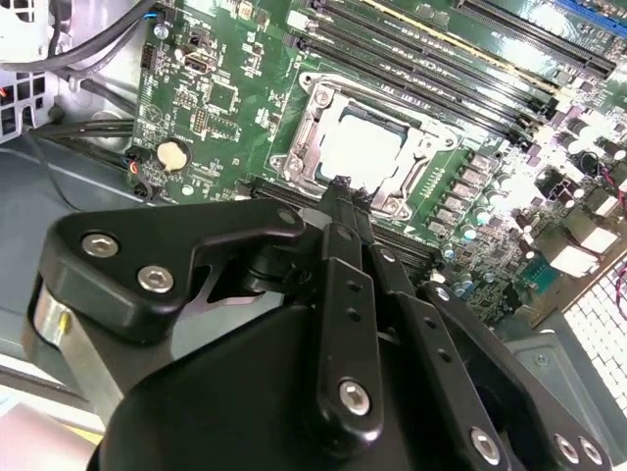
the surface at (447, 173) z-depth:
25 cm.
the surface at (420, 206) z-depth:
26 cm.
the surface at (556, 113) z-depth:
21 cm.
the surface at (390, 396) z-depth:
8 cm.
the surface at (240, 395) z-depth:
6 cm.
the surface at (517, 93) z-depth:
22 cm.
